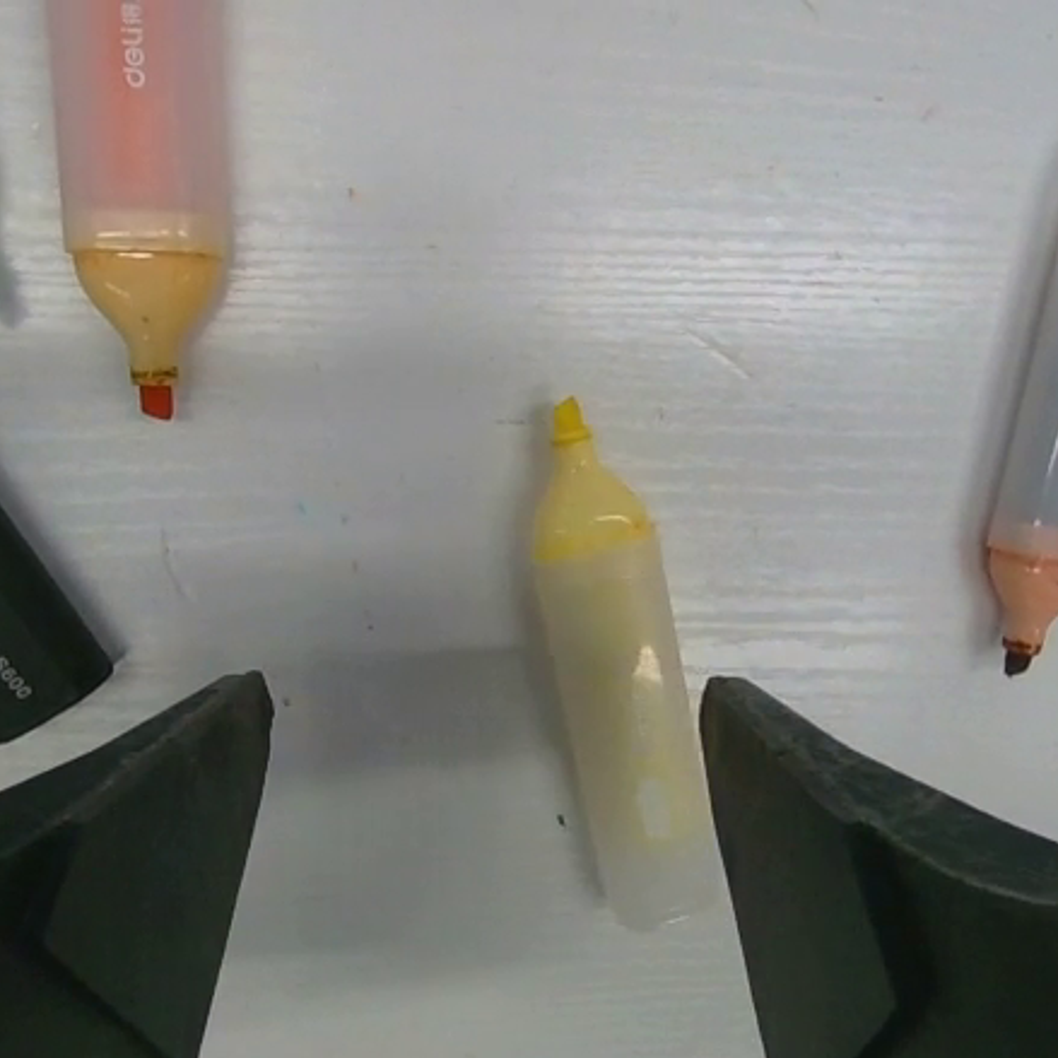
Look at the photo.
Prompt: Does a 0.05 meters opening suffice to grasp the uncapped yellow highlighter at (610, 700) across its width?
(A) Yes (B) No
Response: (A) Yes

Prompt: Estimate the distance between the camera and the uncapped yellow highlighter at (610, 700).
(A) 0.74 meters (B) 0.28 meters (C) 0.17 meters (D) 0.45 meters
Response: (C) 0.17 meters

